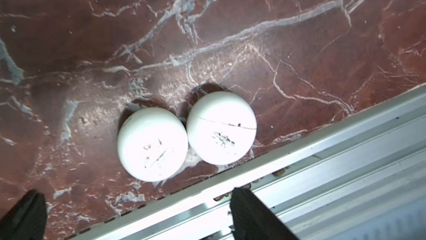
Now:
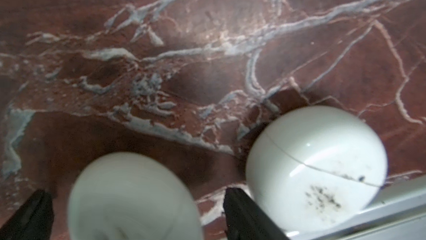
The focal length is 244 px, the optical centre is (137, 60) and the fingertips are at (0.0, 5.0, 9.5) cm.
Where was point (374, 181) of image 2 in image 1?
[249, 126]
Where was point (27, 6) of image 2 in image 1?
[77, 49]
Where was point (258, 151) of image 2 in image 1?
[189, 116]
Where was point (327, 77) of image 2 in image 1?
[230, 74]
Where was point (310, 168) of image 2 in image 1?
[209, 121]
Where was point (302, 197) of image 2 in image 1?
[211, 139]
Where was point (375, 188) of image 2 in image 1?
[256, 130]
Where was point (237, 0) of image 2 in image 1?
[175, 39]
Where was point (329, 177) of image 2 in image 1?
[221, 125]
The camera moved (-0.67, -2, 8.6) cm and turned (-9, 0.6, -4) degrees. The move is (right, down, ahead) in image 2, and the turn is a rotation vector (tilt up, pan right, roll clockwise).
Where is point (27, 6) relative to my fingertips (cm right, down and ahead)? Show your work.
In image 1: (77, 49)
Lens distortion: small
Without the rotation = (77, 49) rotated by (9, -0.6, 4) degrees = (75, 6)
Parallax in x = 75 - 27 = 48 px
Pixels from centre = 75 - 137 = -62 px
Depth = (focal length × move right - pixels from centre × move ahead) / parallax = (244 × (-0.67) - (-62) × 8.6) / 48 = (-163.48 - (-533.2)) / 48 = 369.72 / 48 = 7.7 cm
Right of the camera = (x - centre x) × depth / focal length = (27 - 137) × 7.7 / 244 = -3.5 cm
Down from the camera = (y - centre y) × depth / focal length = (6 - 60) × 7.7 / 244 = -1.7 cm
From the fingertips = (right, down, depth) - fingertips = (-3.5, -1.7, 7.7) - (0.0, 5.0, 9.5) = (-3.5, -6.7, -1.8) cm
Between the fingers? no
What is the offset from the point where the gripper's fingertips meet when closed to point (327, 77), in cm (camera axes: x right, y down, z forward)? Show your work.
In image 1: (230, 74)
Lens distortion: small
Without the rotation = (230, 74) rotated by (9, -0.6, 4) degrees = (227, 42)
Parallax in x = 227 - 327 = -100 px
Pixels from centre = 227 - 137 = 90 px
Depth = (focal length × move right - pixels from centre × move ahead) / parallax = (244 × (-0.67) - 90 × 8.6) / (-100) = (-163.48 - 774) / (-100) = -937.48 / (-100) = 9.4 cm
Right of the camera = (x - centre x) × depth / focal length = (327 - 137) × 9.4 / 244 = 7.3 cm
Down from the camera = (y - centre y) × depth / focal length = (77 - 60) × 9.4 / 244 = 0.7 cm
From the fingertips = (right, down, depth) - fingertips = (7.3, 0.7, 9.4) - (0.0, 5.0, 9.5) = (7.3, -4.3, -0.1) cm
Between the fingers? no
